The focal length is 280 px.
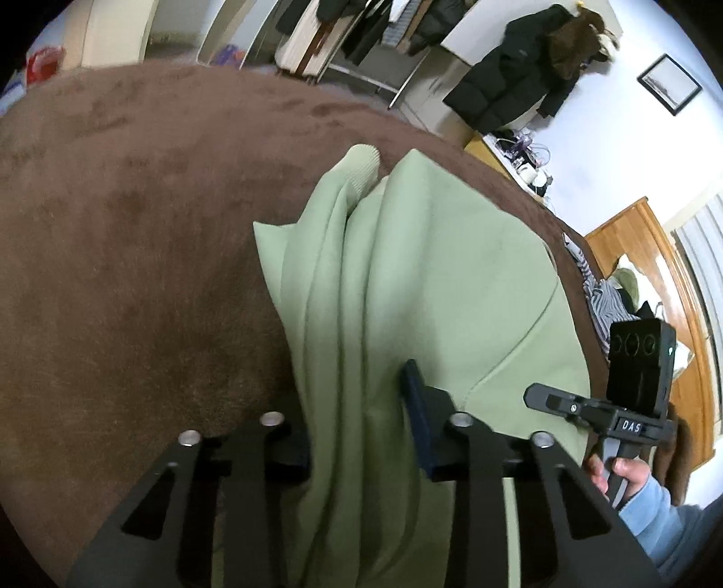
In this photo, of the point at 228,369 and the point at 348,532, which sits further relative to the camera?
the point at 228,369

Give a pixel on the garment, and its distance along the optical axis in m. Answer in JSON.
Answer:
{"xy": [406, 293], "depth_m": 0.128}

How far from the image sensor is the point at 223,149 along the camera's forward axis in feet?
0.551

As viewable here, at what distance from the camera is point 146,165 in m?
0.128

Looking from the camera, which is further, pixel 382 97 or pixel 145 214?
pixel 382 97

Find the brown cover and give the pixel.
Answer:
(113, 226)

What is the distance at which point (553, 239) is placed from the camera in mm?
583

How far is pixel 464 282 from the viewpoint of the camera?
172mm

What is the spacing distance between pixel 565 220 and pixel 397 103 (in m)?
1.438

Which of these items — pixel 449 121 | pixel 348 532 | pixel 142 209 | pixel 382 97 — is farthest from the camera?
pixel 382 97

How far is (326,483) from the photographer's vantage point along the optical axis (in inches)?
3.54

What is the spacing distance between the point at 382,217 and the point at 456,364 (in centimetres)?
9.1

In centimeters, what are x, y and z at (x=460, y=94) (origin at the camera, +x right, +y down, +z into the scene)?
(47.5, -100.9, 103.5)

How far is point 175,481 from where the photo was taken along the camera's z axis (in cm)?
4.9

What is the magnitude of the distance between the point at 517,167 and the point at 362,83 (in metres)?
1.222

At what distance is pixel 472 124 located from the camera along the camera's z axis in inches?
47.08

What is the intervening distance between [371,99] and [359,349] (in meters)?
2.002

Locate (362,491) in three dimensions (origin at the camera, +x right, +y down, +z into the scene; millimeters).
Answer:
(-1, 81, 98)

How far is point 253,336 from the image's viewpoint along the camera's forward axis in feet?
0.438
